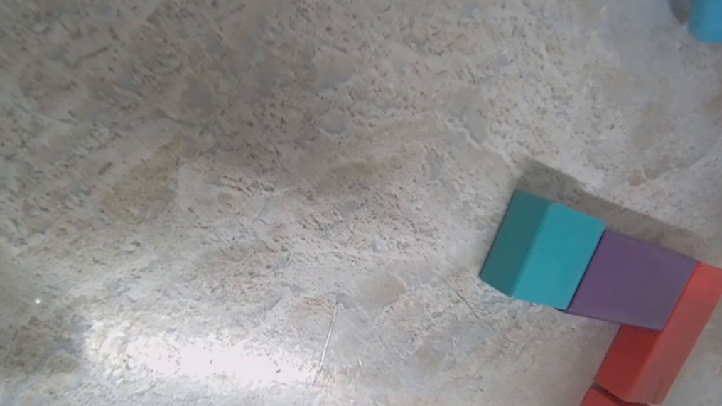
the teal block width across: 3.2 cm
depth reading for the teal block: 14.5 cm
